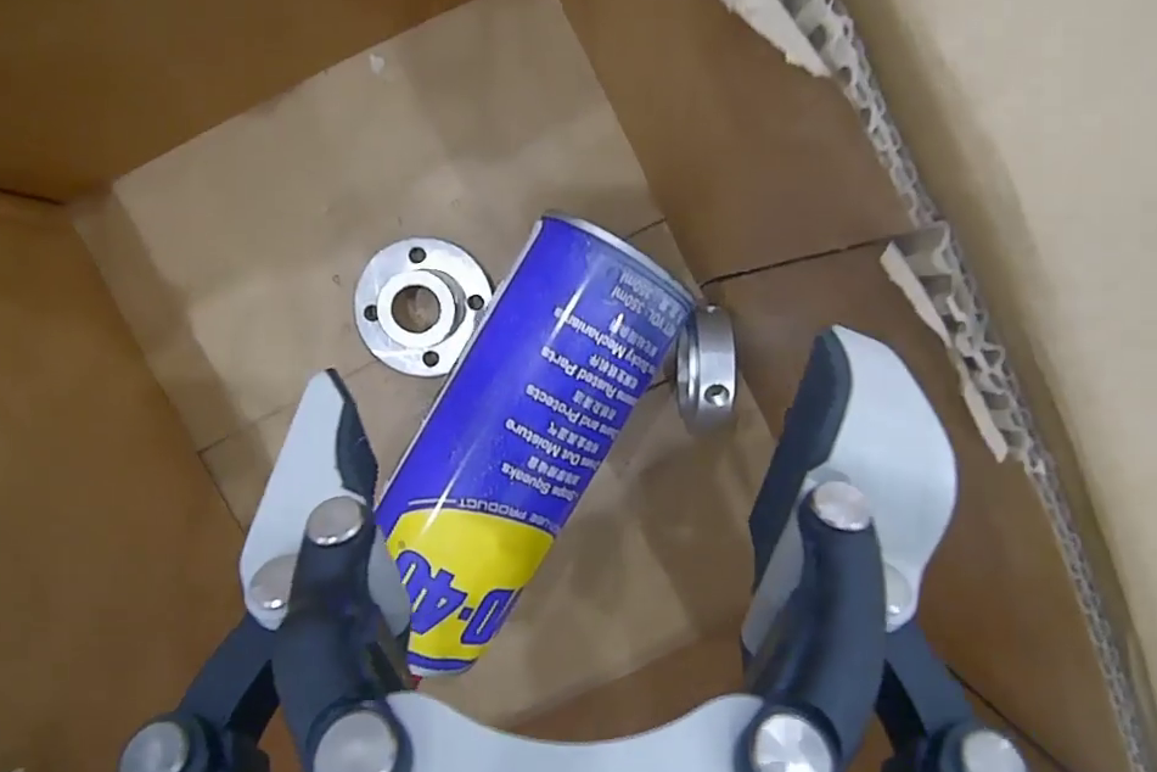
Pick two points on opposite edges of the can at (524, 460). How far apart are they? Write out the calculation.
Real size ≈ 5.8 cm
Edge pixels: (432, 406), (581, 493)
Size in pixels = √((581 − 432)² + (493 − 406)²) = 173 px
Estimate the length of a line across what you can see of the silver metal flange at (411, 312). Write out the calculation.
Real size ≈ 5.4 cm
Edge pixels: (385, 362), (448, 243)
Size in pixels = √((448 − 385)² + (362 − 243)²) = 135 px
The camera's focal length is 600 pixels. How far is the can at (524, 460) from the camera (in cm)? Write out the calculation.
Distance = focal length × real size / size in pixels = 600 × 5.8 / 173 = 20.1 cm
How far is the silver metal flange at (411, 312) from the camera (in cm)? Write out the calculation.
Distance = focal length × real size / size in pixels = 600 × 5.4 / 135 = 24.0 cm
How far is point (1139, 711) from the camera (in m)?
0.106
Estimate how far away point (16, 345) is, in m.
0.186
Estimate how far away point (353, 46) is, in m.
0.225
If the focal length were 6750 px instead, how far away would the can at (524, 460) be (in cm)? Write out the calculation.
Distance = focal length × real size / size in pixels = 6750 × 5.8 / 173 = 226.3 cm
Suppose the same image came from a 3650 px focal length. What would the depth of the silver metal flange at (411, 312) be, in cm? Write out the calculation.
Distance = focal length × real size / size in pixels = 3650 × 5.4 / 135 = 146.0 cm
